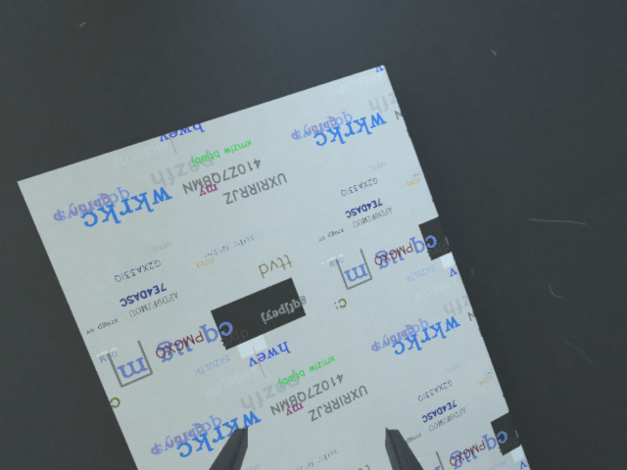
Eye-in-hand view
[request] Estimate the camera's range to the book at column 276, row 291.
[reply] 20.2 cm
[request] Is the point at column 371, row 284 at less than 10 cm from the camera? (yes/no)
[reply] no
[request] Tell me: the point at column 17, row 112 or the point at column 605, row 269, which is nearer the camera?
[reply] the point at column 17, row 112
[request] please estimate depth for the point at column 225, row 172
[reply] 19.8 cm
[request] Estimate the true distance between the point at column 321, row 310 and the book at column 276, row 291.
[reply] 2.2 cm
